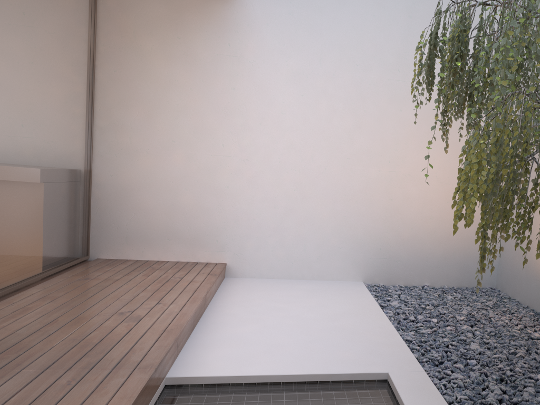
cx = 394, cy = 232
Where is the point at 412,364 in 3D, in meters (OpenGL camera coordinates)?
(0.12, -0.75, -2.54)

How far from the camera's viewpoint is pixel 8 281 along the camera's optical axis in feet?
9.05

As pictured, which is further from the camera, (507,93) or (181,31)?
(181,31)

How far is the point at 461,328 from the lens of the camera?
3.38 m

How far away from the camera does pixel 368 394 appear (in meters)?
2.24

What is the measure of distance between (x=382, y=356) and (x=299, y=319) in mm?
818

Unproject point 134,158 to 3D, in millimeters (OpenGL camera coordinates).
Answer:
(-2275, 639, -3857)

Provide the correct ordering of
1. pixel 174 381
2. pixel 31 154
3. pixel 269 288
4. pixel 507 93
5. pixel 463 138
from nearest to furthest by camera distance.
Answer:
pixel 507 93
pixel 174 381
pixel 31 154
pixel 269 288
pixel 463 138

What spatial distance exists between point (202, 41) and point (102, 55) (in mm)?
799

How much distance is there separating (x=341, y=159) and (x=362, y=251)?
93cm

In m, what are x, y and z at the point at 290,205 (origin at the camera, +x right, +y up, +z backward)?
(-1.00, 0.26, -4.22)

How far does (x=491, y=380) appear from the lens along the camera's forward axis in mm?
2488

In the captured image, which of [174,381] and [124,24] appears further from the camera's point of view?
[124,24]

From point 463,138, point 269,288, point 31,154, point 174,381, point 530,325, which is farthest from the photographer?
point 463,138

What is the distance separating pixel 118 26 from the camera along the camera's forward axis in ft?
12.1

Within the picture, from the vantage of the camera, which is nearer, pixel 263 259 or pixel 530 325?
pixel 530 325

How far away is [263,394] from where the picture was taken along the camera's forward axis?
7.04 feet

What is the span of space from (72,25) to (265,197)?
6.28 ft

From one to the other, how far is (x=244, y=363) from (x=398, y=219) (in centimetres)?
243

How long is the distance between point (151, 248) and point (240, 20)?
2.16m

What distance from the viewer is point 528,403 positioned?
2240 millimetres

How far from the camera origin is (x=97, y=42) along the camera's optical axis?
12.1 ft

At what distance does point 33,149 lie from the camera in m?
2.92
